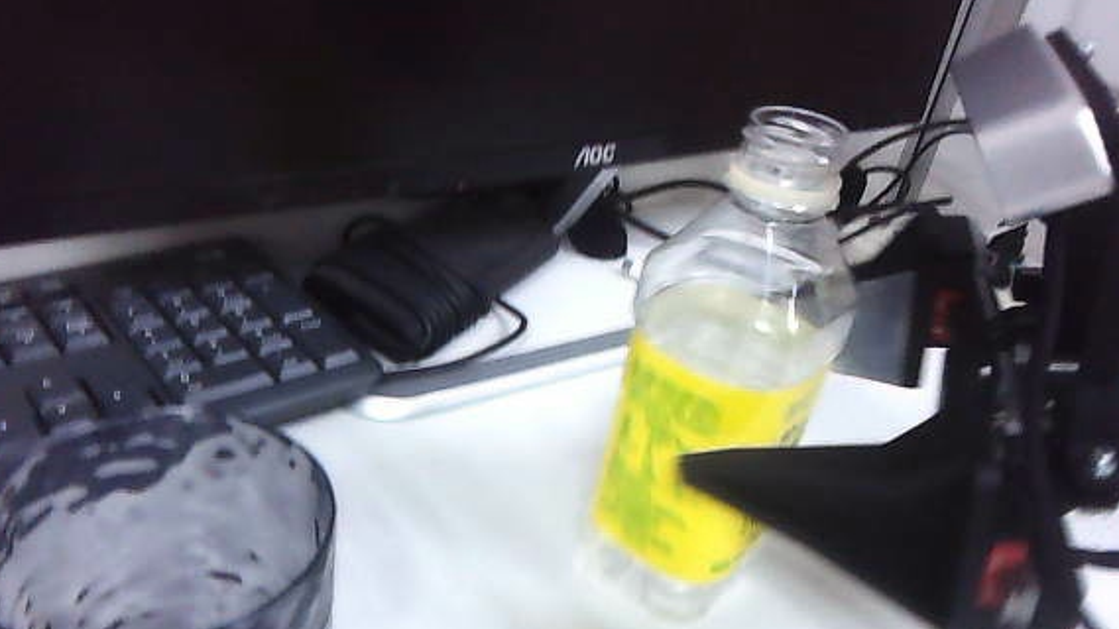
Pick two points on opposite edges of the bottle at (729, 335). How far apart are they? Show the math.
Real span ≈ 16.4 cm
Edge pixels: (619, 582), (826, 119)
Apparent span = √((826 - 619)² + (582 - 119)²) = 507 px
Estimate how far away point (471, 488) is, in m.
0.36
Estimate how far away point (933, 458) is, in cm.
22.5
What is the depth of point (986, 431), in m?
0.22
